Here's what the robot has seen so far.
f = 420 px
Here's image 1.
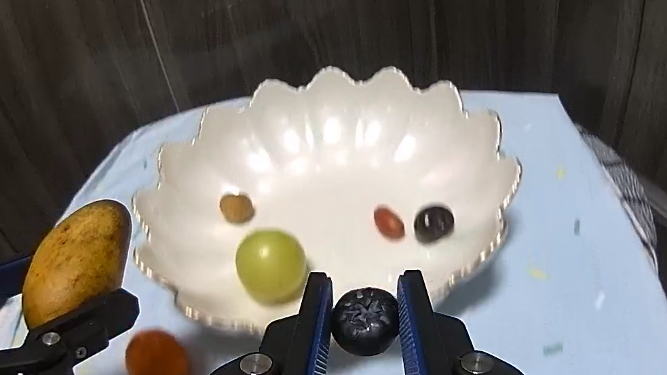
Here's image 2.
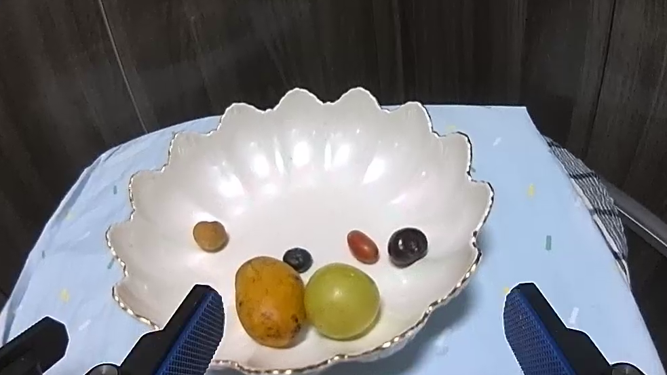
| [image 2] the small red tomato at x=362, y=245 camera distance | 31.0 cm |
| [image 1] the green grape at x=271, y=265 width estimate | 4.8 cm |
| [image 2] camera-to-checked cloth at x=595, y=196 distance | 34.5 cm |
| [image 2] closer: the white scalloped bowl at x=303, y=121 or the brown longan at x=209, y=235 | The brown longan |
